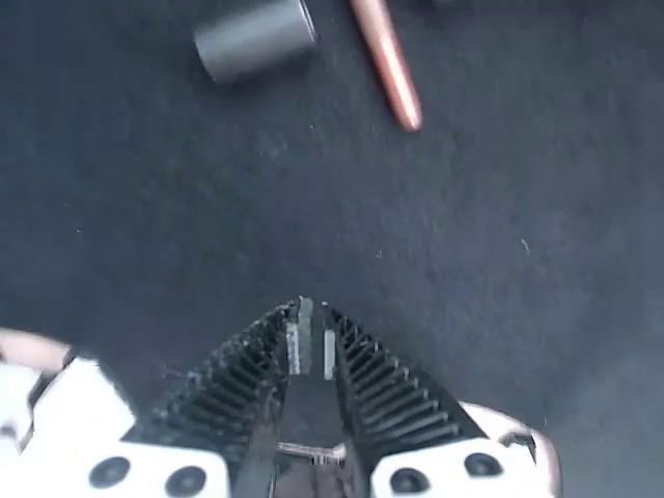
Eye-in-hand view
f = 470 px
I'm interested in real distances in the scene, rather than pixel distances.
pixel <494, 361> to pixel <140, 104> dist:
19 cm.
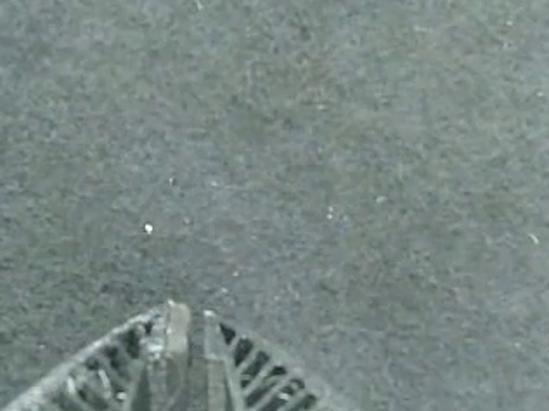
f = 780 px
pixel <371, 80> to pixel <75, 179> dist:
6 cm.
